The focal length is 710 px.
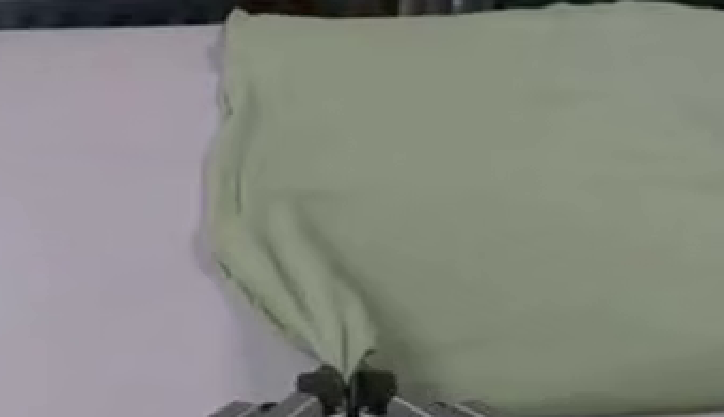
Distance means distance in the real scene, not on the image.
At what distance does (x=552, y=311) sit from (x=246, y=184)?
6.05 inches

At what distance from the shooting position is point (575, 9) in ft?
1.921

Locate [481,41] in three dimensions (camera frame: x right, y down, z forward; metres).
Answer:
(0.086, -0.122, 0.528)

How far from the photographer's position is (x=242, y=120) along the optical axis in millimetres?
398

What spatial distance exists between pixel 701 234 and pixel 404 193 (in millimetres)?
133

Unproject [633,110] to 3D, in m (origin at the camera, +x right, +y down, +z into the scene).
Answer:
(0.160, -0.058, 0.435)

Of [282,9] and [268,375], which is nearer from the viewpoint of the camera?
[268,375]

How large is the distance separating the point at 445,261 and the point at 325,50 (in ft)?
0.796

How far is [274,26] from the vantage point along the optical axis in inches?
20.61

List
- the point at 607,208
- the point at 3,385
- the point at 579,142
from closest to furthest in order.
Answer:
the point at 3,385, the point at 607,208, the point at 579,142

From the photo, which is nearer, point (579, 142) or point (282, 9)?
point (579, 142)

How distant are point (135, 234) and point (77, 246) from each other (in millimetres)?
25

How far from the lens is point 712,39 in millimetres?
540

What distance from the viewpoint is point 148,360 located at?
24.4cm

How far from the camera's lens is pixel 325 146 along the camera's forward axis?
0.382 metres

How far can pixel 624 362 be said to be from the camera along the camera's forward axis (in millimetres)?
256

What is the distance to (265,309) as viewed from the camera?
267 mm

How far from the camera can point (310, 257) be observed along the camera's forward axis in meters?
0.281

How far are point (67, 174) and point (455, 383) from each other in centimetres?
22.2

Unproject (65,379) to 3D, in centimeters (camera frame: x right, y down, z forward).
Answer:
(-10.2, 5.9, 23.4)

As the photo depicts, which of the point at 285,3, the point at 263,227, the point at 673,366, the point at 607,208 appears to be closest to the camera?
the point at 673,366

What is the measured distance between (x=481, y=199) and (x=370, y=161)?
2.47 inches

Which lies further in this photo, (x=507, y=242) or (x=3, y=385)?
(x=507, y=242)
